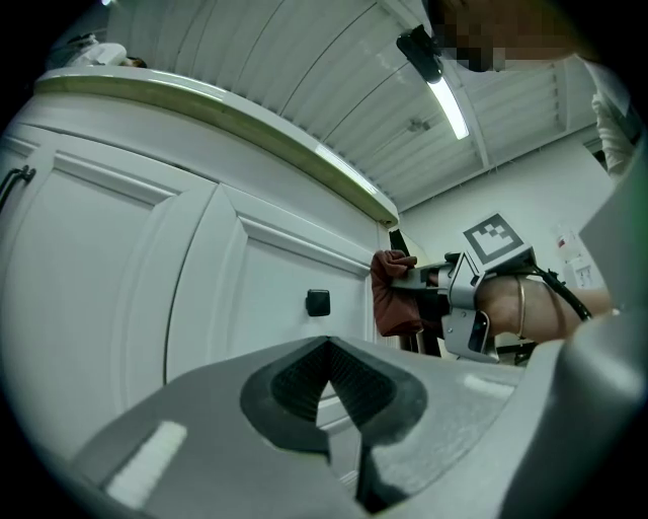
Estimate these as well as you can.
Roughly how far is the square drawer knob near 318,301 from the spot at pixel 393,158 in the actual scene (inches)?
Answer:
105.1 inches
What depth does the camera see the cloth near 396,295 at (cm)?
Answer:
22.1 centimetres
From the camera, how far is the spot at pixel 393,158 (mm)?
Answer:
2001 millimetres
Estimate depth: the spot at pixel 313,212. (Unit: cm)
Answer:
22.4 centimetres
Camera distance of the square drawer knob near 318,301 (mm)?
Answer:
171 millimetres
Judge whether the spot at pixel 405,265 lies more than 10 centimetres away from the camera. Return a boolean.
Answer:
true
